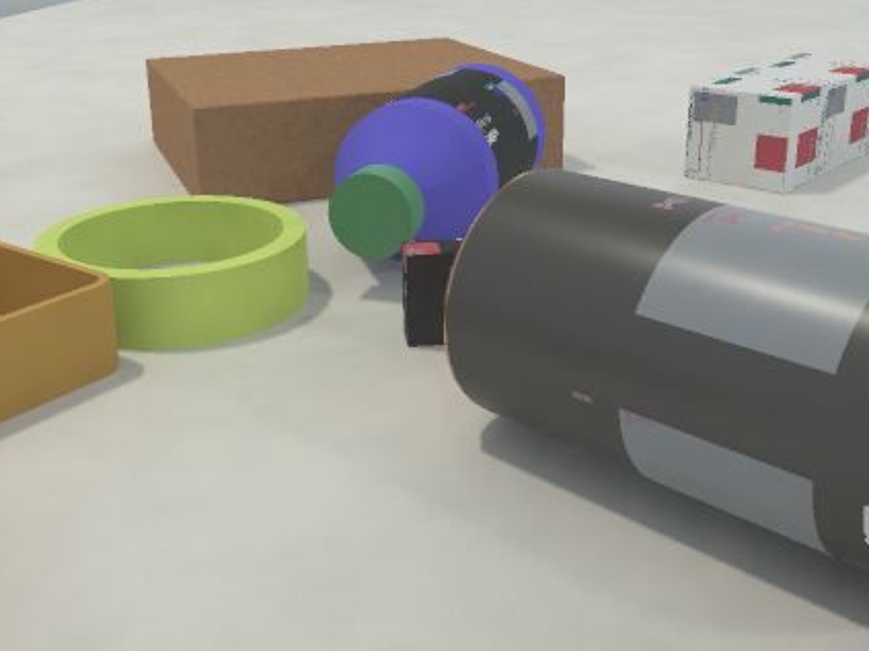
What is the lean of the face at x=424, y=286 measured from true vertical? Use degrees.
0

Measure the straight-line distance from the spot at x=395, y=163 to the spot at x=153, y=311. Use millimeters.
97

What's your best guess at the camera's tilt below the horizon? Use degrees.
23

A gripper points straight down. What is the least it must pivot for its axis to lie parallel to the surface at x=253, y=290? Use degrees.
0

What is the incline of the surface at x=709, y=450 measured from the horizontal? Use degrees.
79

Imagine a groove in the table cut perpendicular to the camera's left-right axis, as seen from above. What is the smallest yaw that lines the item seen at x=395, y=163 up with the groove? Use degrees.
18

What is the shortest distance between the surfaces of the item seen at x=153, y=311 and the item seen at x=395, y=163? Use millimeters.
9

